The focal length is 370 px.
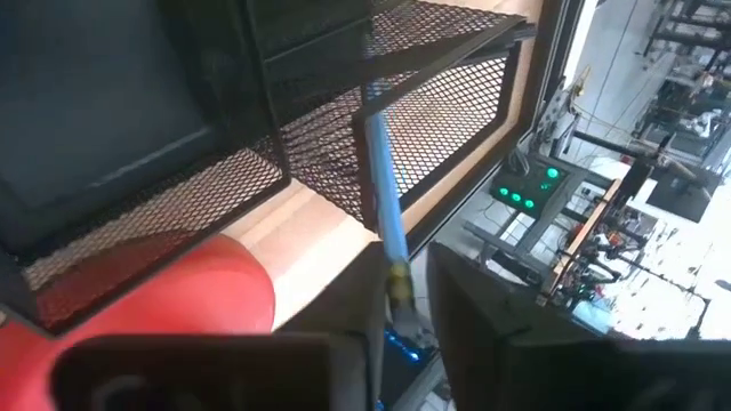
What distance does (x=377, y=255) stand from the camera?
92mm

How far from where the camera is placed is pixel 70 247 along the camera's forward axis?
0.16m

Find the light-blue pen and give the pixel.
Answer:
(383, 200)

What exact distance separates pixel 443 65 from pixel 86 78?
0.13 metres

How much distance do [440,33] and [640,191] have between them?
375.2 cm

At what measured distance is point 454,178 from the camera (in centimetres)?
45.0

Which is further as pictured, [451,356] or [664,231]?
[664,231]

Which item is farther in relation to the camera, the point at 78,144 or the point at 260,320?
the point at 260,320

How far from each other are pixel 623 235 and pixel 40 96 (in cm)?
380.8

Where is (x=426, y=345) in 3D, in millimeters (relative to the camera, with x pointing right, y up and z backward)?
(477, -1077, -2831)

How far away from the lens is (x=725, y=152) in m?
3.37

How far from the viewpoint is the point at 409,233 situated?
42.6 cm

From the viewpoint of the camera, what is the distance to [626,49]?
3514 mm

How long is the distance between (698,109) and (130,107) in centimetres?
480.8

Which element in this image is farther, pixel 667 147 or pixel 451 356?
pixel 667 147

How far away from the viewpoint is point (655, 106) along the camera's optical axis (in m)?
3.70

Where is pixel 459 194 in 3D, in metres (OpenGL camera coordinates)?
(0.118, 0.012, -0.460)

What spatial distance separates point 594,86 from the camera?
356.9 cm
